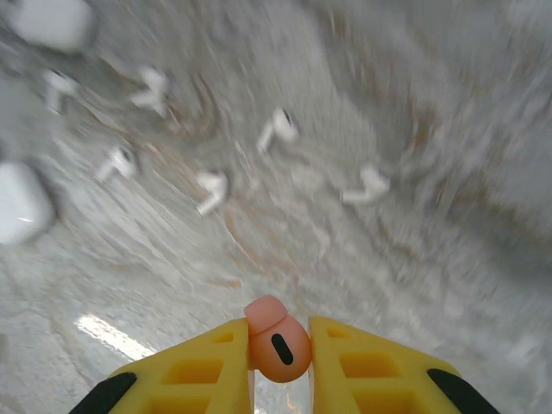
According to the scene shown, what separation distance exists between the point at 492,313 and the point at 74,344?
0.280 metres

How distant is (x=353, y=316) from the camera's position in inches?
8.54

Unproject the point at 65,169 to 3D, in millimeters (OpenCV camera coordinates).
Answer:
(-165, -29, 259)

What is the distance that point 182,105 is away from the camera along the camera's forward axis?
25.6 cm

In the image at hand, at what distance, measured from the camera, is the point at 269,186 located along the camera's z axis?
238 millimetres

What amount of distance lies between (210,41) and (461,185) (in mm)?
212

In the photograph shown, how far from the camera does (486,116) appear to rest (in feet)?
0.746

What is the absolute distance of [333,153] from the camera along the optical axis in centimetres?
23.6

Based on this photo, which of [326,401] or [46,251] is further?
[46,251]

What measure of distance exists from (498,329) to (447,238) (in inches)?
2.44

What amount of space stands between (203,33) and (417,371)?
275 millimetres

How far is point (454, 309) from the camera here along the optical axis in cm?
21.0

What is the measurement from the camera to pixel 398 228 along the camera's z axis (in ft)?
0.729

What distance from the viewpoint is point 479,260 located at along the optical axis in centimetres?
21.3

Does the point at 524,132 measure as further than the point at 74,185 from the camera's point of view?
No

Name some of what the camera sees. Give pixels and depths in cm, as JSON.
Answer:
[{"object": "marble table", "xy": [448, 260], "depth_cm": 21.5}]

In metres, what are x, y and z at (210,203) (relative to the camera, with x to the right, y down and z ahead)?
(-0.047, -0.002, 0.236)

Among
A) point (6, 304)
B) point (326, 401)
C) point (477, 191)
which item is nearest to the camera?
point (326, 401)
